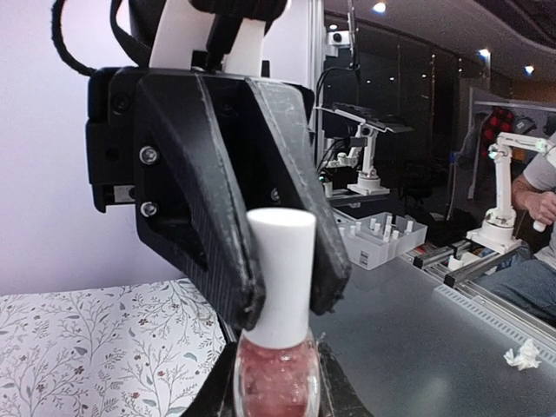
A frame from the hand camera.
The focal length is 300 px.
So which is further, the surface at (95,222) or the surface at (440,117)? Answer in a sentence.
Of the pair the surface at (95,222) and the surface at (440,117), the one farther out is the surface at (440,117).
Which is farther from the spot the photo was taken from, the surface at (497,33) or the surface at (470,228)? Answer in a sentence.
In terms of distance to the camera, between the surface at (497,33) and the surface at (470,228) the larger belongs to the surface at (497,33).
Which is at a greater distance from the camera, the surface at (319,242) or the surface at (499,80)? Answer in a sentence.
Of the surface at (319,242) and the surface at (499,80), the one sitting further away is the surface at (499,80).
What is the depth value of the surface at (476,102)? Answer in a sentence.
From the viewpoint of this photo, the surface at (476,102) is 2.87 m away.
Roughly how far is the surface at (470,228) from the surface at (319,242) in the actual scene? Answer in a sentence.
The direct distance between the surface at (470,228) and the surface at (319,242) works out to 1.57 m.
